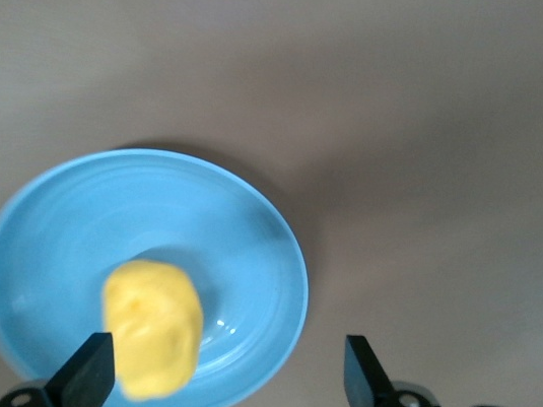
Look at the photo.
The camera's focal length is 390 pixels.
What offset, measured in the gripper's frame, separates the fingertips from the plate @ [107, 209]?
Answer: To touch the plate, the robot must shift its gripper 3.2 in to the left, 1.8 in up and 3.3 in forward.
